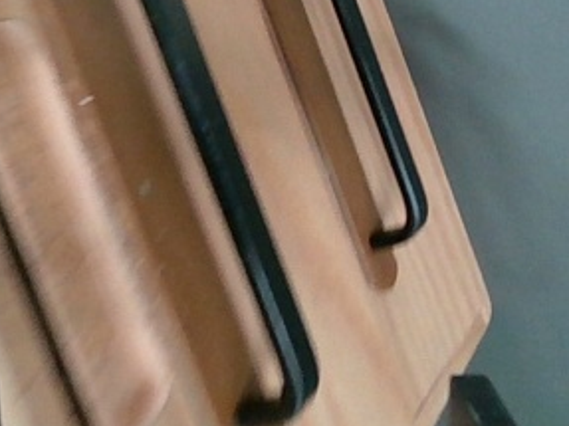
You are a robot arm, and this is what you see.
Which is at less depth: pixel 256,331 or pixel 399,32?
(A) pixel 256,331
(B) pixel 399,32
Answer:
A
Pixel 399,32 from pixel 46,14, distance?
(A) 155 mm
(B) 305 mm
Answer:
B
From the camera, how far is pixel 70,240?
(A) 40 mm
(B) 201 mm
(C) 68 mm
(D) 117 mm
Answer:
B
